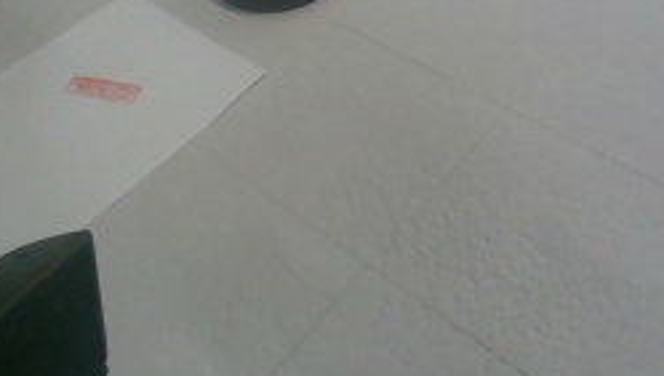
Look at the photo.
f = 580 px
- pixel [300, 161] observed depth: 23 cm
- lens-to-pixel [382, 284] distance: 20 cm
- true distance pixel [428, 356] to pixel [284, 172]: 9 cm
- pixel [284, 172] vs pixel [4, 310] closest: pixel [4, 310]
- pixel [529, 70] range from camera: 25 cm
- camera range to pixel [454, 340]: 18 cm
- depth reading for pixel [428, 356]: 18 cm
